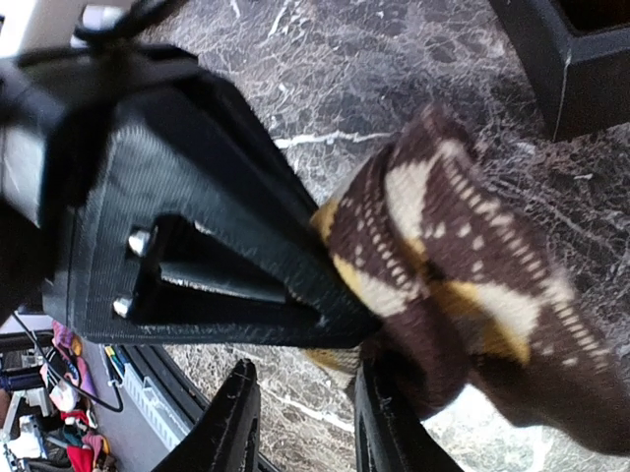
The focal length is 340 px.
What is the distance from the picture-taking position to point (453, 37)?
0.14 m

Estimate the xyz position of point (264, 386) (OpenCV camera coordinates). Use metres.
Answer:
(-0.029, 0.107, 0.219)

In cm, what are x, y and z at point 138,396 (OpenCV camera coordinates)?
(-20.5, 19.8, 34.4)

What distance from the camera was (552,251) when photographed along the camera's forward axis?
11.8cm

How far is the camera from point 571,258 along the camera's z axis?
11.2cm

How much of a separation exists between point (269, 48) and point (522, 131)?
18.1 cm

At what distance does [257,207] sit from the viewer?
64 millimetres

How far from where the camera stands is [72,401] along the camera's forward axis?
0.48 meters

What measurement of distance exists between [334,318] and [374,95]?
134 mm

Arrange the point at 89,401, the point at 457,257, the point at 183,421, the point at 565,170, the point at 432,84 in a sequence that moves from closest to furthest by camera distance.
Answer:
1. the point at 457,257
2. the point at 565,170
3. the point at 432,84
4. the point at 183,421
5. the point at 89,401

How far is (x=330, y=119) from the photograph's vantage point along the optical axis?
0.19m

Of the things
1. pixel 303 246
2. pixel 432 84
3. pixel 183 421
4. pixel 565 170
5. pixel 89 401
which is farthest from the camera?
pixel 89 401

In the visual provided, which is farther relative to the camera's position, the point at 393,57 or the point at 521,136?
the point at 393,57

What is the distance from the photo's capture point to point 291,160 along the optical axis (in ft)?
0.68

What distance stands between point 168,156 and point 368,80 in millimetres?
155

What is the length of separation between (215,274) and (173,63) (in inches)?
2.34

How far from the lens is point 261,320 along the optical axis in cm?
8.4

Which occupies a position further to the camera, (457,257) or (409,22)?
(409,22)

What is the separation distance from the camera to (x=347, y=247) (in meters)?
0.07

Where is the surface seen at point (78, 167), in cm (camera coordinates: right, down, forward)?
(-3.6, -1.1, 4.5)

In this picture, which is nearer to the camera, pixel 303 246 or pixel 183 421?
pixel 303 246

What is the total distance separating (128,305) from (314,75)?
179 millimetres

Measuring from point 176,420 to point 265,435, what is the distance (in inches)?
4.99
